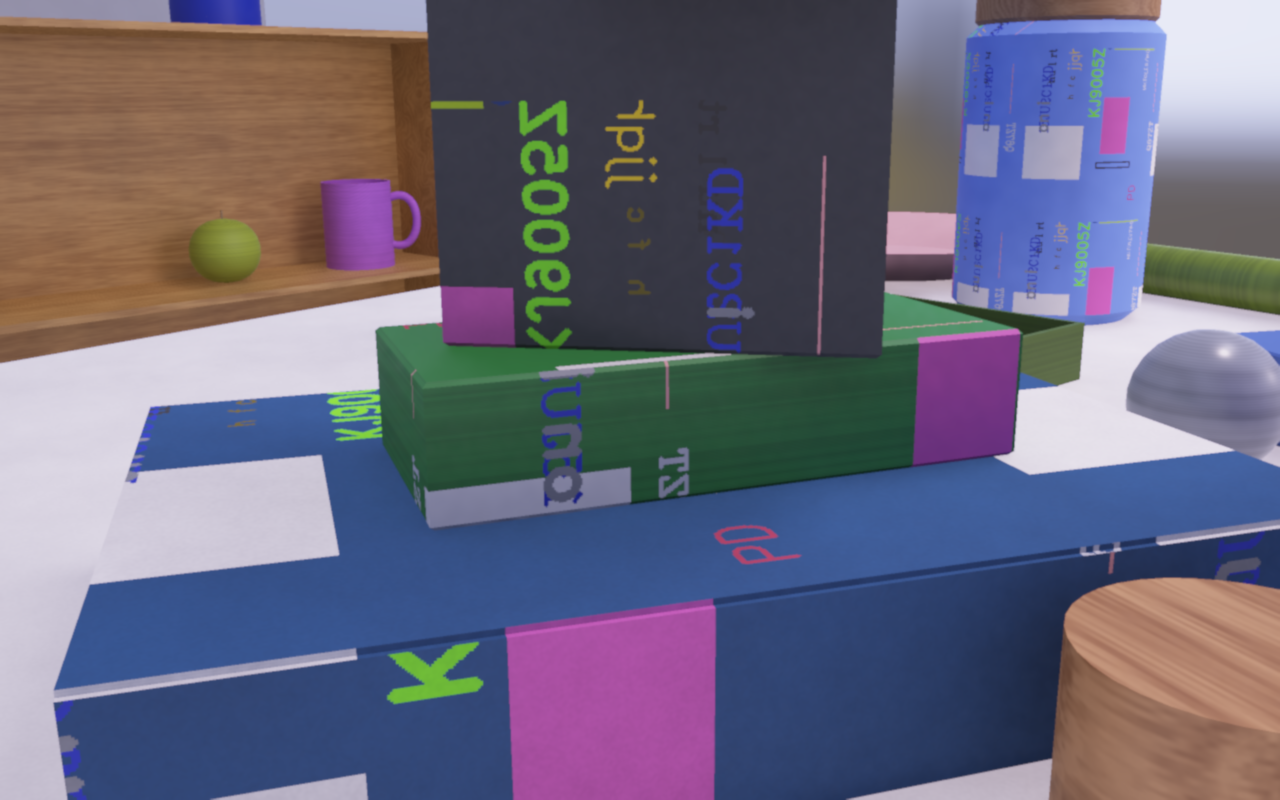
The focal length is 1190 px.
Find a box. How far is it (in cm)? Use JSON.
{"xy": [683, 416], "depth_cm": 19.8}
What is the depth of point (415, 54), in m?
1.589
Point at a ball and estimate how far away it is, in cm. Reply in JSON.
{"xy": [1211, 389], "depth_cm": 30.0}
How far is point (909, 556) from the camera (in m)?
0.176
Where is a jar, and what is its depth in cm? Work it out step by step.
Position in the image: (1058, 156)
Edges: (960, 153), (1153, 164)
Size in pixels = sqrt((1153 - 960)^2 + (164 - 153)^2) = 193 px
Physical size ≈ 8.1 cm
Depth = focal length * physical size / size in pixels = 1190 * 8.1 / 193 = 49.9 cm
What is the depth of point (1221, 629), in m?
0.157
